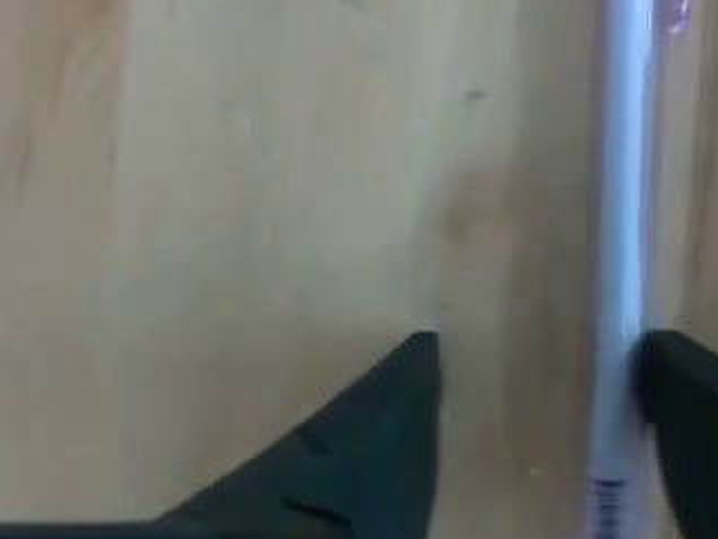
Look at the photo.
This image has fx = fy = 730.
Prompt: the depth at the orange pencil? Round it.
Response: not in this picture

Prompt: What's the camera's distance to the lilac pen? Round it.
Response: about 8 cm

